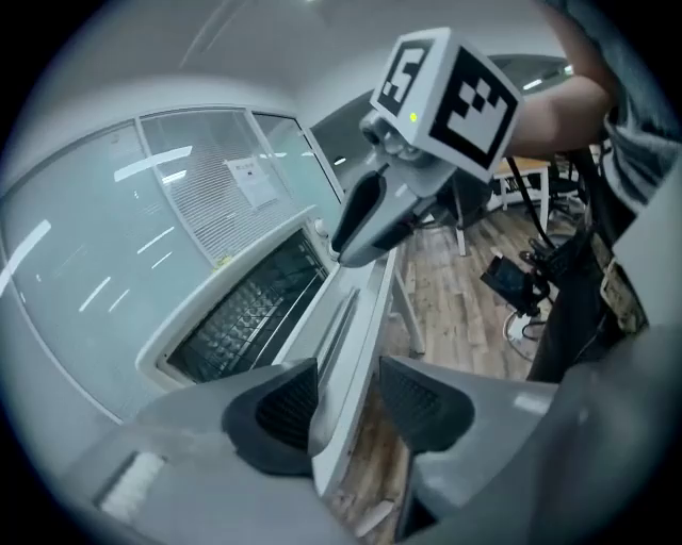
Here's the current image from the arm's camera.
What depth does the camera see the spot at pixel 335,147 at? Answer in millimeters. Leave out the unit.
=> 3405
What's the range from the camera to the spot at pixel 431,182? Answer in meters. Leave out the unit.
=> 0.079
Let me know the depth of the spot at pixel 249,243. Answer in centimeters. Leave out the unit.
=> 109.3
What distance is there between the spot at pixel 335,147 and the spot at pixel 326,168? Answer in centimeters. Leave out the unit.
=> 207.1
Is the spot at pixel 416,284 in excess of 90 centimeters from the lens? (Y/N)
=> Y.
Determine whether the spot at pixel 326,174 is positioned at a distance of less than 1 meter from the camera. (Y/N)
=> N.
